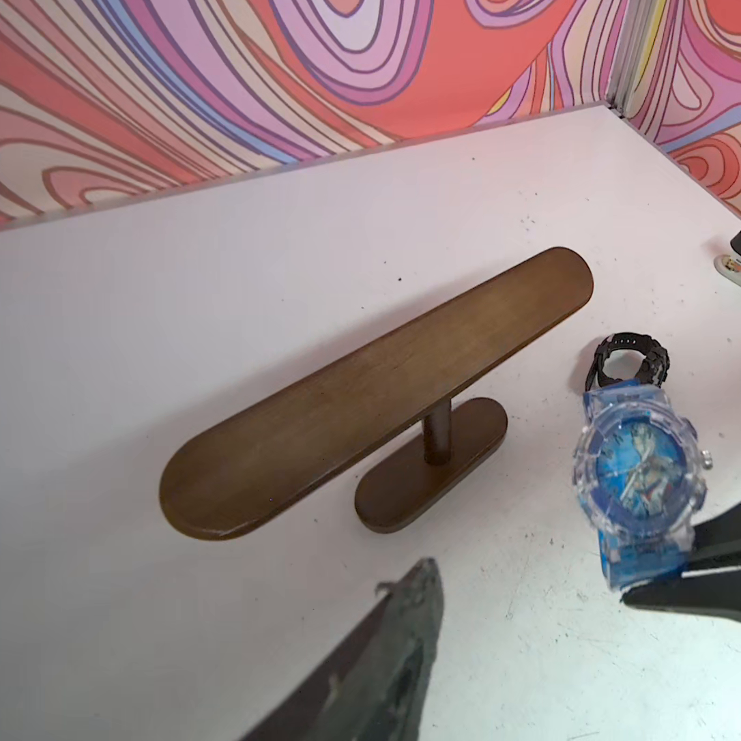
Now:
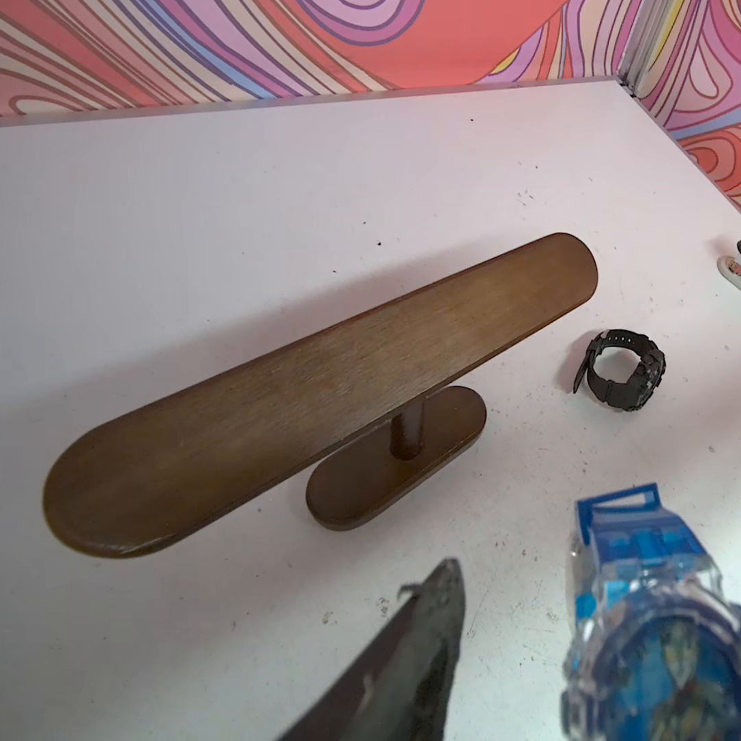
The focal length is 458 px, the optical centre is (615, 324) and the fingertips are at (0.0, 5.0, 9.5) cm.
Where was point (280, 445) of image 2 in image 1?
[336, 443]
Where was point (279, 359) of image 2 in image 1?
[327, 374]
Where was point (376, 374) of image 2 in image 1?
[407, 381]
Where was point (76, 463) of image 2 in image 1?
[179, 467]
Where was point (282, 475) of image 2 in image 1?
[339, 468]
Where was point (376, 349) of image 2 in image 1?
[405, 359]
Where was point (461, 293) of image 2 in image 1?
[473, 307]
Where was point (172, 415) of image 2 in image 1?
[248, 424]
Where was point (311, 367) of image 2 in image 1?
[353, 378]
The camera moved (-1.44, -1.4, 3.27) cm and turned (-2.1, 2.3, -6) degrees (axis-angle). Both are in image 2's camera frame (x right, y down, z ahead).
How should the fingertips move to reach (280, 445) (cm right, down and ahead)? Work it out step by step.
Same point in image 1: (336, 443)
Lens distortion: small
With the camera's turn undone = (336, 443) rotated by (2.1, -2.3, 6) degrees = (302, 397)
Shift in y = 397 - 445 = -48 px
Pixels from centre = 397 - 324 = 73 px
Depth = (focal length * move down - pixels from centre * move ahead) / shift = (458 * (-1.4) - 73 * 3.27) / (-48) = (-641.2 - 238.71) / (-48) = -879.91 / (-48) = 18.3 cm
Right of the camera ~ -13.4 cm
Down from the camera ~ 4.5 cm
From the fingertips = (right, down, depth) - fingertips = (-13.4, 4.5, 18.3) - (0.0, 5.0, 9.5) = (-13.4, -0.5, 8.8) cm
Between the fingers? no
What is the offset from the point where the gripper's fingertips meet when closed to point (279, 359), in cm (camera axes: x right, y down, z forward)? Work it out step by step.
Same point in image 1: (327, 374)
Lens distortion: small
With the camera's turn undone = (327, 374) rotated by (2.1, -2.3, 6) degrees = (298, 326)
Shift in y = 326 - 359 = -33 px
Pixels from centre = 326 - 324 = 2 px
Depth = (focal length * move down - pixels from centre * move ahead) / shift = (458 * (-1.4) - 2 * 3.27) / (-33) = (-641.2 - 6.54) / (-33) = -647.74 / (-33) = 19.6 cm
Right of the camera = (x - centre x) * depth / focal length = (279 - 615) * 19.6 / 458 = -14.4 cm
Down from the camera = (y - centre y) * depth / focal length = (359 - 324) * 19.6 / 458 = 1.5 cm
From the fingertips = (right, down, depth) - fingertips = (-14.4, 1.5, 19.6) - (0.0, 5.0, 9.5) = (-14.4, -3.5, 10.1) cm
Between the fingers? no
